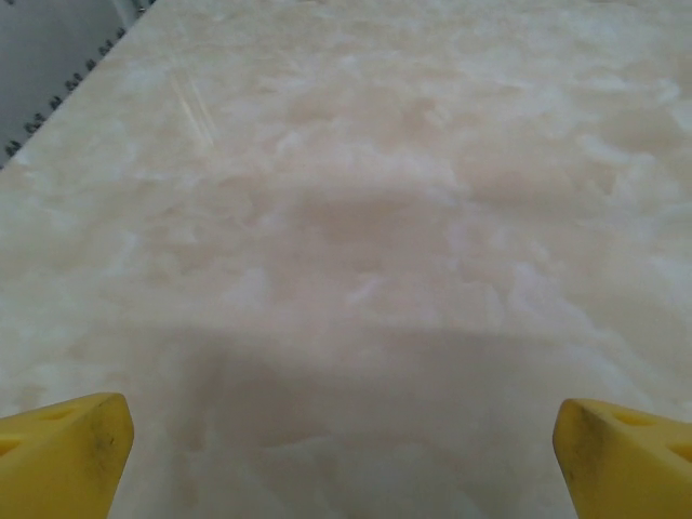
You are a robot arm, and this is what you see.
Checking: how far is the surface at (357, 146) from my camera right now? I'd estimate 22.4 centimeters.
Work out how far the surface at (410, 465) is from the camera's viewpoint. Somewhere near 13.2 centimeters.
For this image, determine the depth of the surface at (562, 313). The depth is 15.5 centimeters.
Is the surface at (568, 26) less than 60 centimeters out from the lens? Yes.
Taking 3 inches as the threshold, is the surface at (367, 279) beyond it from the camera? Yes.
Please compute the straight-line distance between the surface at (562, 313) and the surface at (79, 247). Roughly 21.6 centimeters.
